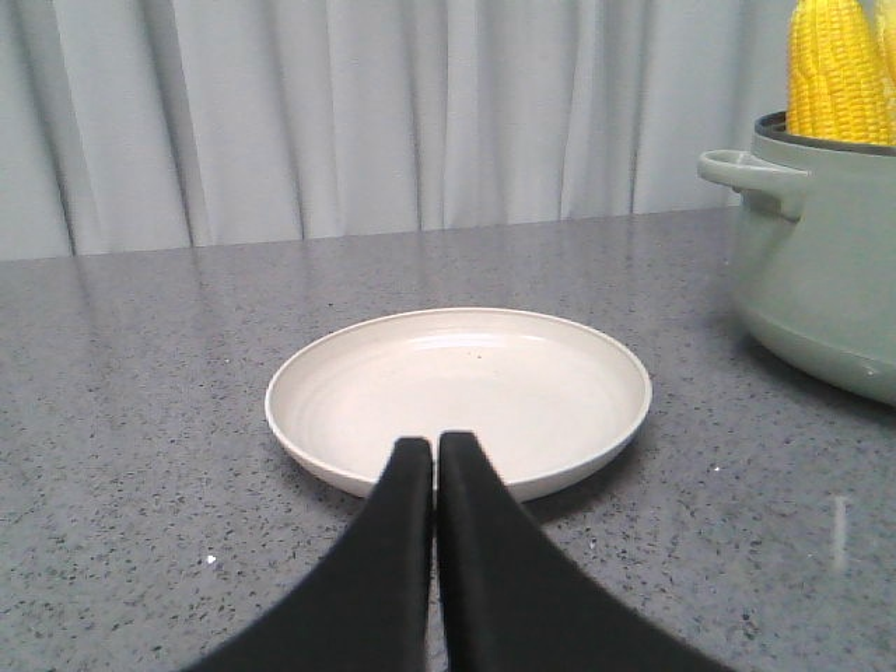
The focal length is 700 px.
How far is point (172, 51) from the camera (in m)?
0.702
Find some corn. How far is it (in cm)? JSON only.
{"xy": [837, 94], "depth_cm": 38.0}
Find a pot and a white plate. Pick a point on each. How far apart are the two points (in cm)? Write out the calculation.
Pot: pixel (814, 259), depth ≈ 35.1 cm
White plate: pixel (552, 395), depth ≈ 38.4 cm
Gap in the image plane ≈ 14.3 cm
Depth gap = 38.4 - 35.1 = 3.3 cm
Straight-line distance = √(gap in the image plane² + depth gap²) = √(14.3² + 3.3²) = 14.7 cm
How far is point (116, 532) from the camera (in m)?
0.306
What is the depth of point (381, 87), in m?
0.723
